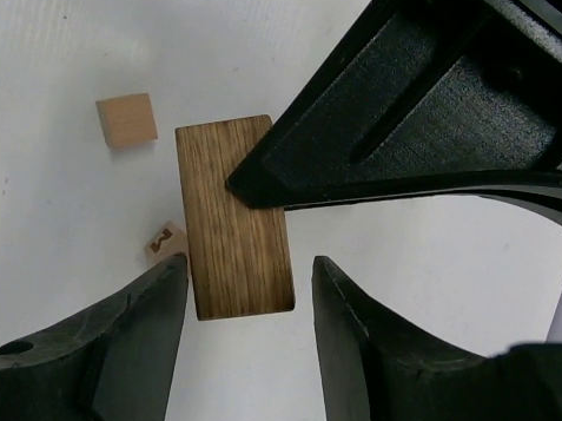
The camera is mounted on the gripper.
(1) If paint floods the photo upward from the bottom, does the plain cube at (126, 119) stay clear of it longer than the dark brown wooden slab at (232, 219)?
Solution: yes
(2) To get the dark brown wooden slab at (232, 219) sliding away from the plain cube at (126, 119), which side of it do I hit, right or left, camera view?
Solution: left
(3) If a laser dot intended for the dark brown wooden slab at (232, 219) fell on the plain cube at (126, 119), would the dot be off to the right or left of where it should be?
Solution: left
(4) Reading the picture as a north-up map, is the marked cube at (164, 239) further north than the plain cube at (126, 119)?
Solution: no
